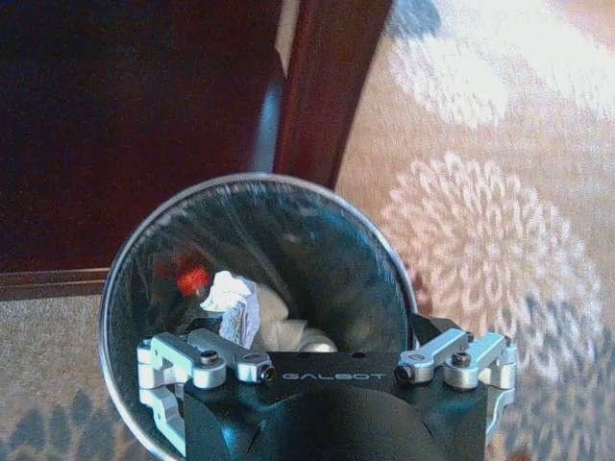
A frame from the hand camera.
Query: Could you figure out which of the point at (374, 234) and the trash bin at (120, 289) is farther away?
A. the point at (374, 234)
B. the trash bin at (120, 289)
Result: A
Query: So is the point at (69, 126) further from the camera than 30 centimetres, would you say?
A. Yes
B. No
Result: A
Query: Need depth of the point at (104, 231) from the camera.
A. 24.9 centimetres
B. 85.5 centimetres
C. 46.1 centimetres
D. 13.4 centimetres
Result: C
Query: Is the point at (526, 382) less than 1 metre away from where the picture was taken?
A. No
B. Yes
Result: B
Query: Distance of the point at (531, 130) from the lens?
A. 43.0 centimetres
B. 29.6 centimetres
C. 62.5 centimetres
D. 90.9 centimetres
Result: D
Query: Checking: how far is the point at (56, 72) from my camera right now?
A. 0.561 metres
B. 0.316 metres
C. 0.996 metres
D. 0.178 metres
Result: A
